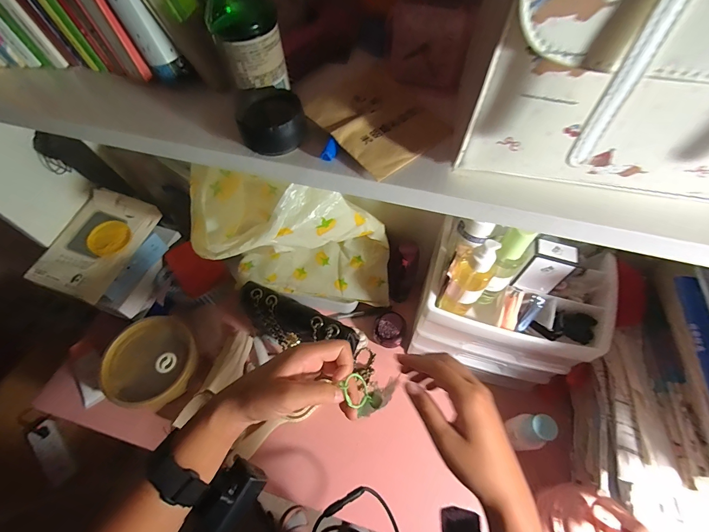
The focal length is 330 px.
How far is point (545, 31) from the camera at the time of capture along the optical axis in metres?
0.136

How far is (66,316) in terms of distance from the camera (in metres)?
1.547

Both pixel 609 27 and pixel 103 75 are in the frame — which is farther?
pixel 103 75

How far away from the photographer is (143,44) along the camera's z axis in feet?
0.831

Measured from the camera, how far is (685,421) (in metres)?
0.390

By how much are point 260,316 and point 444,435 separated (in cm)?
37.5

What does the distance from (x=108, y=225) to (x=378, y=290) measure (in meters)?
0.480

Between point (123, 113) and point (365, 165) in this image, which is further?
point (123, 113)

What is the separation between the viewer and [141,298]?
2.113ft

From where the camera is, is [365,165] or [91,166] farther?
[91,166]

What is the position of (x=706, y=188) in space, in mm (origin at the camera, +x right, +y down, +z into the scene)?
(198, -44, 189)

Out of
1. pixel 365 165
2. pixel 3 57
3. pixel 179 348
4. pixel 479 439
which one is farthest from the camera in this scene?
pixel 179 348

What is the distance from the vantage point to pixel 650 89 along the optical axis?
15.4 cm

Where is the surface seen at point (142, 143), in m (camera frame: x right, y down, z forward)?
(-0.169, -0.098, 0.267)

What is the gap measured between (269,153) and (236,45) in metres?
0.067

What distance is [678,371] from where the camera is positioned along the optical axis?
41.9 cm

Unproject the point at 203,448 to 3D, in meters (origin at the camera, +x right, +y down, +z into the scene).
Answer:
(-0.129, 0.156, 0.286)

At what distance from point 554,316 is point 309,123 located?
0.395m

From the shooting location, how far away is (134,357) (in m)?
0.605

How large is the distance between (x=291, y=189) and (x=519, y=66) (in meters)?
0.219

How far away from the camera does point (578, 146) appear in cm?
16.0

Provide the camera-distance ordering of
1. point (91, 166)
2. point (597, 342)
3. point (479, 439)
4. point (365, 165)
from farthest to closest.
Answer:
1. point (91, 166)
2. point (597, 342)
3. point (479, 439)
4. point (365, 165)
